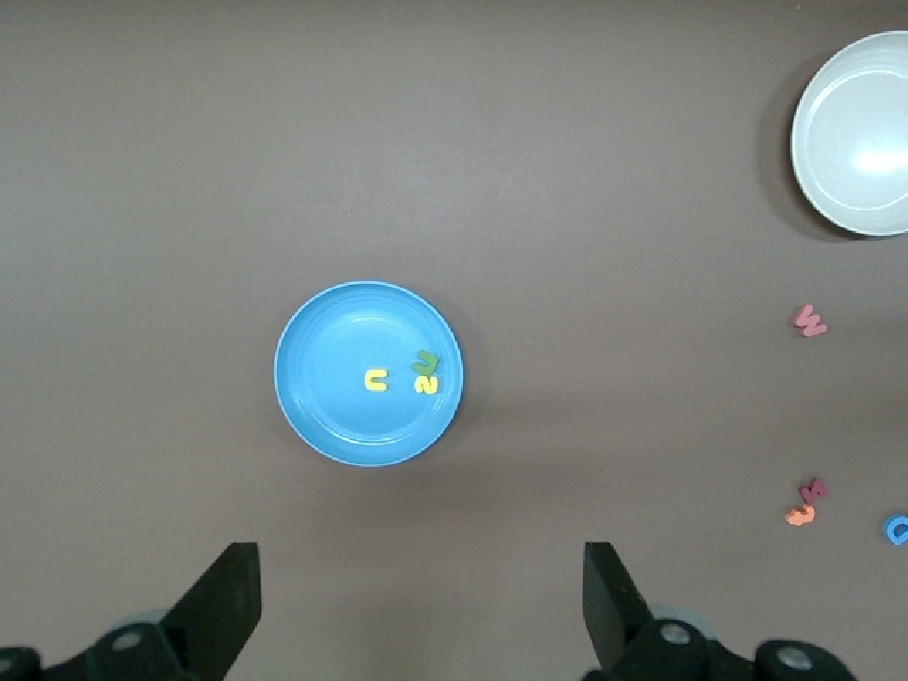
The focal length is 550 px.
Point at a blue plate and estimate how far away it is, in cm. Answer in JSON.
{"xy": [366, 358], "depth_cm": 59.4}
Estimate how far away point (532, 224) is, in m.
0.58
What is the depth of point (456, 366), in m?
0.58
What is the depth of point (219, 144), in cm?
57.1
